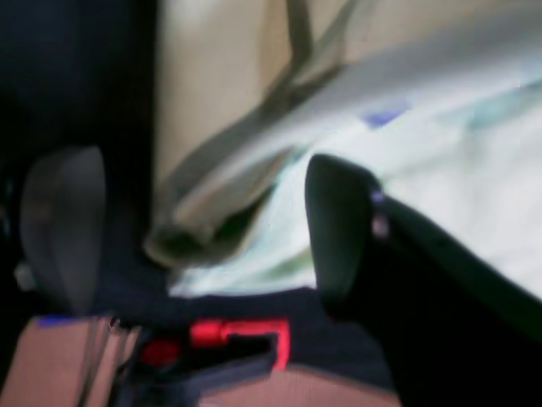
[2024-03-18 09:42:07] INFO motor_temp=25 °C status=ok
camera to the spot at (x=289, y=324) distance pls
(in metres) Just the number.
0.230
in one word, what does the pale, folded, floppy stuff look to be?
fabric
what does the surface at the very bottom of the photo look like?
it's a blurry pinkish-brown surface, only partly in view.
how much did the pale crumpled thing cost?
can't tell from a photo
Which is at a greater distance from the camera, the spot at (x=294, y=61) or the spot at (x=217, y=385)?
spot at (x=217, y=385)
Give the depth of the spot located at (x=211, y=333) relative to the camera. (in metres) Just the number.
0.218
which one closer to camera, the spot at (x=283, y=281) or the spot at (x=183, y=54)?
spot at (x=183, y=54)
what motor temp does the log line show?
25 °C
